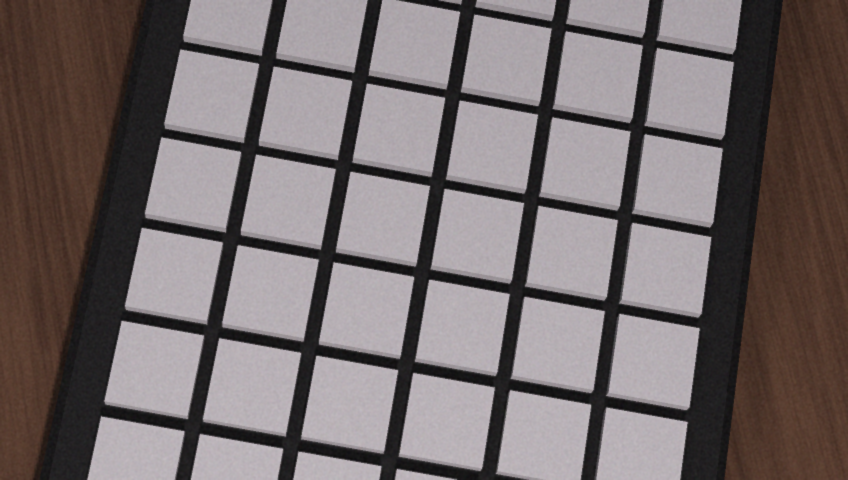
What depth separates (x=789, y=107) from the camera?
0.429m

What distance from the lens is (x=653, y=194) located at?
40.3 centimetres

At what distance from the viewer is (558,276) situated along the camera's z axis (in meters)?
0.396

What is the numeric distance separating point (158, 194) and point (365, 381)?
5.5 cm

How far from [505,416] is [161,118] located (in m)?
0.091

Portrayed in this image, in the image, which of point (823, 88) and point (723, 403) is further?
point (823, 88)

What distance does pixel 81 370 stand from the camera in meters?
0.387

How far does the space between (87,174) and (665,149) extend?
118mm

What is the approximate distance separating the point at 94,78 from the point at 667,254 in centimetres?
12.4

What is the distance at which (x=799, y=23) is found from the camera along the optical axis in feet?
1.425

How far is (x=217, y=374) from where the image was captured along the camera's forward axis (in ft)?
1.265

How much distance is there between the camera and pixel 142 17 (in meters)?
0.410

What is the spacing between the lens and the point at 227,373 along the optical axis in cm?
38.6

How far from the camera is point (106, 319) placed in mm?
390

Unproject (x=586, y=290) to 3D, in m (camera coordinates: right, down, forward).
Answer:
(0.032, 0.010, 0.396)

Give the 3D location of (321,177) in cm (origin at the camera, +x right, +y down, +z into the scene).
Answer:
(-2.0, -1.2, 39.8)

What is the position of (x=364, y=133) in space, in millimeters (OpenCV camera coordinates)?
(-12, -21, 402)

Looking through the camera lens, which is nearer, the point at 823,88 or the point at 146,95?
the point at 146,95

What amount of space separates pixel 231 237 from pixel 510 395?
6.3 centimetres

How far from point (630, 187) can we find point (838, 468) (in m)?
0.071
